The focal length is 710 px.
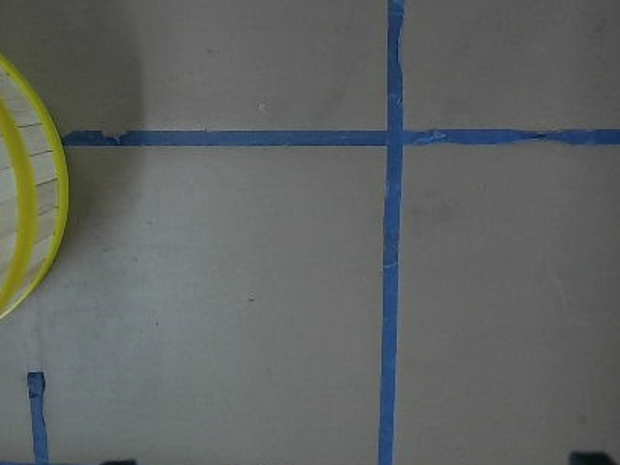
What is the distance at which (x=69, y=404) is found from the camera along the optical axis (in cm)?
50.0

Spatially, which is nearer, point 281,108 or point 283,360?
point 281,108

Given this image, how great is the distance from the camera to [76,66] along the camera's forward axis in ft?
1.482

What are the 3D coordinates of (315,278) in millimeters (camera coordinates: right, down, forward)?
(4, 31, 475)

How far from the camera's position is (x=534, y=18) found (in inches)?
17.00

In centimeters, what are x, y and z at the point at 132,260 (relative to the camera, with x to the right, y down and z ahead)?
(-12.0, 1.9, 47.7)

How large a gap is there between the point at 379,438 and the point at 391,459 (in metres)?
0.018

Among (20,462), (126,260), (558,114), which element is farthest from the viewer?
(20,462)

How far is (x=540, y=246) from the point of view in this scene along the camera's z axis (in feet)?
1.507

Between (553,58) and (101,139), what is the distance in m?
0.292

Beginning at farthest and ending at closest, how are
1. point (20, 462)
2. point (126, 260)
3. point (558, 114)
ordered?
point (20, 462) > point (126, 260) > point (558, 114)

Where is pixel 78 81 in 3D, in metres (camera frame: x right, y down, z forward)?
(-0.150, -0.098, 0.454)

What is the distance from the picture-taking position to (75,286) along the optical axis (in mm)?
482

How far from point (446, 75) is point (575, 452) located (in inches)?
10.75

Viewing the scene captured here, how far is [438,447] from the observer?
49.7 cm

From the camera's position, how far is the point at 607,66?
43.4 centimetres

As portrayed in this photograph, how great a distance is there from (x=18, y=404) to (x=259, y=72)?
0.289 metres

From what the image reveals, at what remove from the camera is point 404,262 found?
46.8 centimetres

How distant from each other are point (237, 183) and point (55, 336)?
169 mm

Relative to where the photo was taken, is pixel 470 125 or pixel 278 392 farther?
pixel 278 392

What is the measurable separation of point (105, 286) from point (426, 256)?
21.7 centimetres

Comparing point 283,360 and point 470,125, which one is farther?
point 283,360

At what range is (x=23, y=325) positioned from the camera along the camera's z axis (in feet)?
1.604
